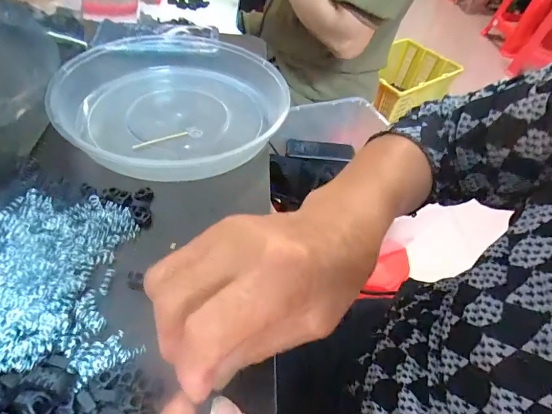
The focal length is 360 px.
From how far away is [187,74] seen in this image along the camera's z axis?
0.452m

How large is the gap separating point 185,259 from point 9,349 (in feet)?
0.432

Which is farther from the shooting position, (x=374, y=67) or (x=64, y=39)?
(x=374, y=67)

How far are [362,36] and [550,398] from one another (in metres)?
0.633

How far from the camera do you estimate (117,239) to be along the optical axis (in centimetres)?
28.0

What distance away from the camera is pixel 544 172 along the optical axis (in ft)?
0.763

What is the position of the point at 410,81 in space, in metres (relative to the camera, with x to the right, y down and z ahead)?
(0.683, -0.636, 1.823)

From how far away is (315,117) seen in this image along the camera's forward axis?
28.67 inches

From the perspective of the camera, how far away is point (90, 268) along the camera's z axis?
0.260 meters

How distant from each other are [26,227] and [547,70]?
381 mm

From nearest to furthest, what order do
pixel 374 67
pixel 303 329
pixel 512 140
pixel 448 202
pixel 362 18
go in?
pixel 303 329 < pixel 512 140 < pixel 448 202 < pixel 362 18 < pixel 374 67

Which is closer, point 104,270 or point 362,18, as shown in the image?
point 104,270

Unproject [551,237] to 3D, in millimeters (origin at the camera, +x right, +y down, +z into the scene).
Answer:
(154, 17, 200)

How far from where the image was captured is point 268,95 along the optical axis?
0.420 m

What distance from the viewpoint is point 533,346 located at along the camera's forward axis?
0.190 m

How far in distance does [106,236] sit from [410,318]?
0.858 feet

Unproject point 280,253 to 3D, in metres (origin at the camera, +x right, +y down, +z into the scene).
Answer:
(0.002, 0.018, 0.141)

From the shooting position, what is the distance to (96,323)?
0.235 m

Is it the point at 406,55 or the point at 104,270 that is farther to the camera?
the point at 406,55

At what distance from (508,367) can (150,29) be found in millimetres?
549

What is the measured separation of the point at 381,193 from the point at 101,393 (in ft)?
0.662

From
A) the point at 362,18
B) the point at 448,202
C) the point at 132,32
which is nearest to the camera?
the point at 448,202

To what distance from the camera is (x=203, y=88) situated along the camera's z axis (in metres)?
0.438
